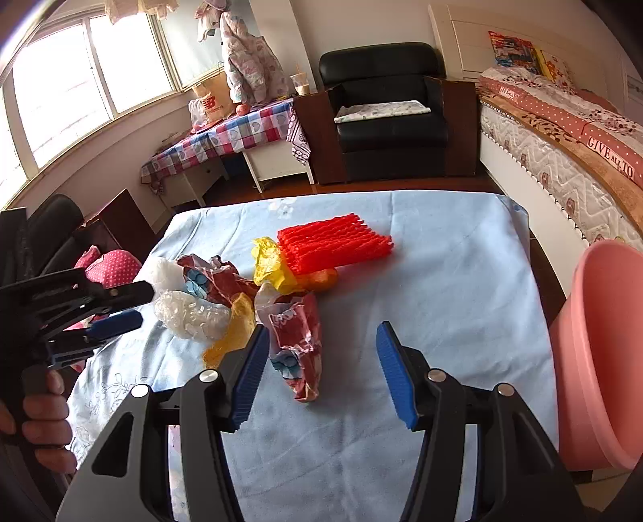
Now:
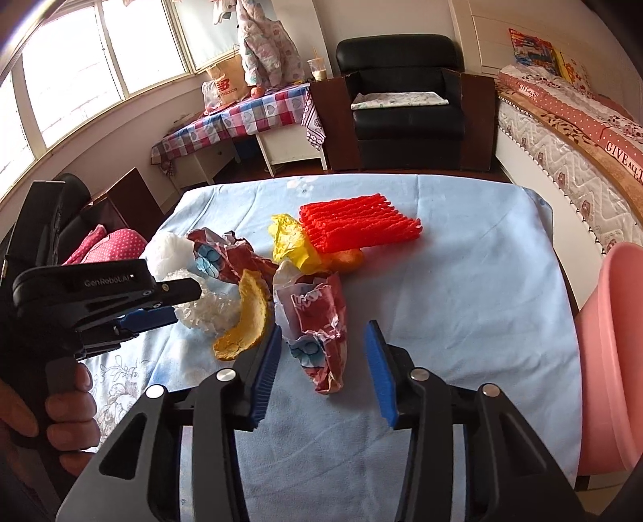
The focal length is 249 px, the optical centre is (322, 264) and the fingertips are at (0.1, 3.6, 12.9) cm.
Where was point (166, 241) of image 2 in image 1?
[158, 266]
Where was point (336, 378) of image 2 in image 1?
[312, 387]
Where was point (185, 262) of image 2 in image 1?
[176, 286]
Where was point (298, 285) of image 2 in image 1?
[277, 304]
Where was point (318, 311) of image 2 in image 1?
[293, 328]
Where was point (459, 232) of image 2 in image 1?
[432, 245]
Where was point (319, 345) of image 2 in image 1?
[296, 358]
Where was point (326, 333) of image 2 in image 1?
[301, 348]
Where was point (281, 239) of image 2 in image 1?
[261, 262]
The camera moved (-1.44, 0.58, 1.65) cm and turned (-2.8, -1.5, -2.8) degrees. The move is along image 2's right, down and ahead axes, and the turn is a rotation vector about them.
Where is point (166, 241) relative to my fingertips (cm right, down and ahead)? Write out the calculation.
Same point in image 1: (158, 266)
Lens distortion: too large to triangulate
Estimated depth ~ 23.1 cm
Right of the camera ~ -17.0 cm
Down from the camera ~ -2.6 cm
From the fingertips = (right, down, depth) - fingertips = (-17.0, -2.6, 23.1) - (0.1, 3.6, 12.9) = (-17.1, -6.2, 10.2) cm
Between the fingers? no
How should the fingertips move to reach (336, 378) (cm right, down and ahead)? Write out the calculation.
Same point in image 1: (312, 387)
Lens distortion: too large to triangulate
Estimated depth ~ 13.2 cm
Right of the camera ~ 0.8 cm
Down from the camera ~ 6.5 cm
From the fingertips = (right, down, depth) - fingertips = (0.8, 6.5, 13.2) - (0.1, 3.6, 12.9) = (0.7, 2.9, 0.3) cm
Between the fingers? no
